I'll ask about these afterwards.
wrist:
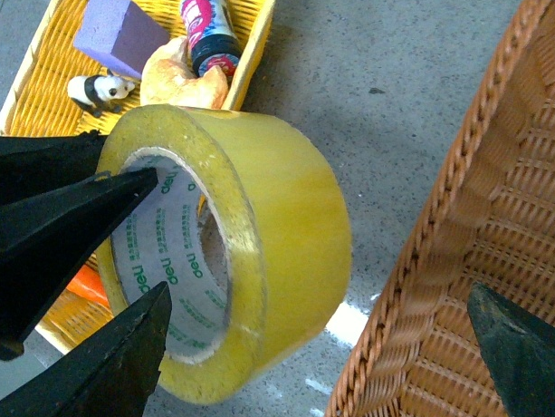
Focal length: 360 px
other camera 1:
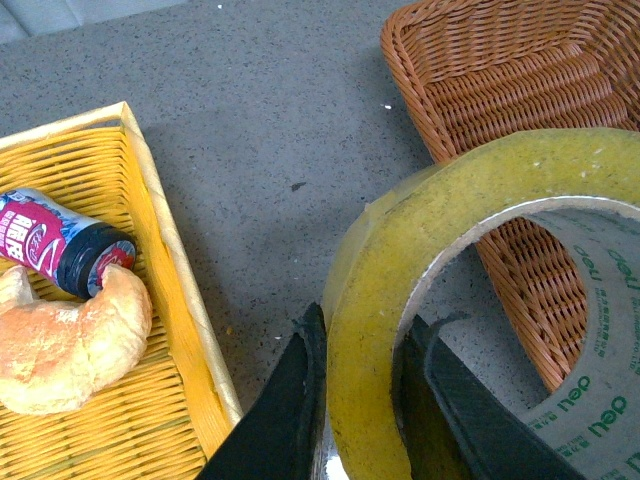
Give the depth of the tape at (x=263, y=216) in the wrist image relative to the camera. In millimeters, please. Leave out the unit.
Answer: 105
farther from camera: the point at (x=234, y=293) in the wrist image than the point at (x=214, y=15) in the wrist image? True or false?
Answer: False.
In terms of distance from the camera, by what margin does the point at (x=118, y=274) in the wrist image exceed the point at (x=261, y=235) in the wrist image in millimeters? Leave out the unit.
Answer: 59
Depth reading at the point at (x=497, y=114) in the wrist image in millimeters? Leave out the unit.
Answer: 212
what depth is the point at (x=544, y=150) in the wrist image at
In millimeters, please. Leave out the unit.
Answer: 237
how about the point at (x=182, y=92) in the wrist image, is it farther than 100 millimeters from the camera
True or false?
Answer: True.
